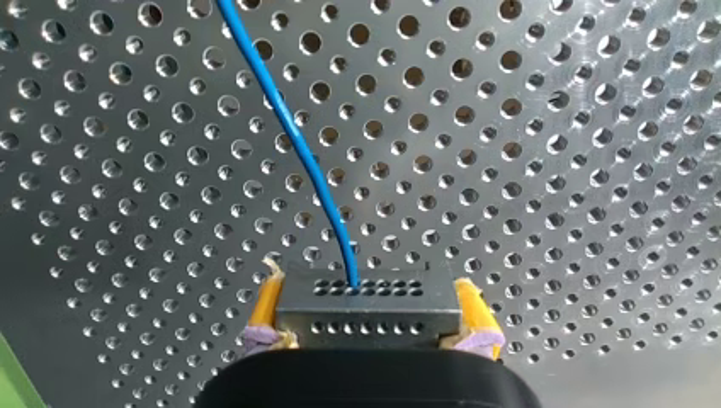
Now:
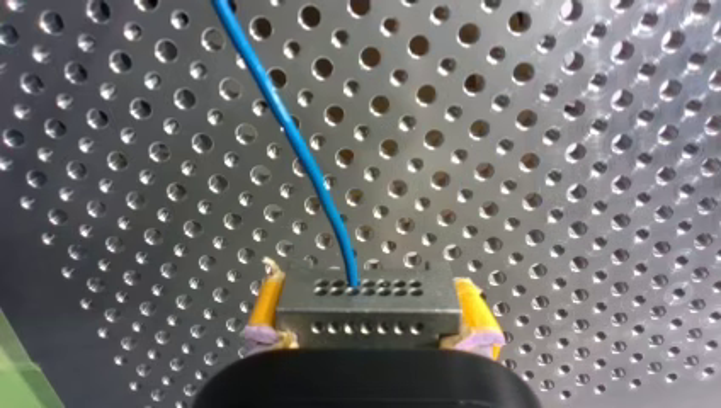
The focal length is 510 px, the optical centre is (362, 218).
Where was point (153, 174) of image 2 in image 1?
[131, 142]
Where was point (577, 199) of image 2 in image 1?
[555, 191]
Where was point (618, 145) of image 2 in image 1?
[599, 139]
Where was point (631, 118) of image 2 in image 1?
[614, 112]
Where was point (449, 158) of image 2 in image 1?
[433, 143]
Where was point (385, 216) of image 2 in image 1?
[365, 198]
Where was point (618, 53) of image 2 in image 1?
[604, 47]
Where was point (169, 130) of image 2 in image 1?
[149, 97]
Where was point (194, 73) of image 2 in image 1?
[178, 40]
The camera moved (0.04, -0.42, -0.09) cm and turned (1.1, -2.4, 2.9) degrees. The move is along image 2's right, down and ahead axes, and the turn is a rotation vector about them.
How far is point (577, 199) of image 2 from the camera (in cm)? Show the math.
Same point in image 1: (555, 191)
Lens distortion: small
With the camera's turn undone = (555, 191) rotated by (-1.1, 2.4, -2.9) degrees = (578, 190)
Shift in y = 190 − 199 = -9 px, too small to triangulate
Estimated depth ≈ 24.1 cm
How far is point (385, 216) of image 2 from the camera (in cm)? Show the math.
Same point in image 1: (365, 198)
Lens distortion: small
With the camera's turn undone = (365, 198) rotated by (-1.1, 2.4, -2.9) degrees = (386, 207)
Shift in y = 207 − 216 = -9 px, too small to triangulate
Estimated depth ≈ 24.4 cm
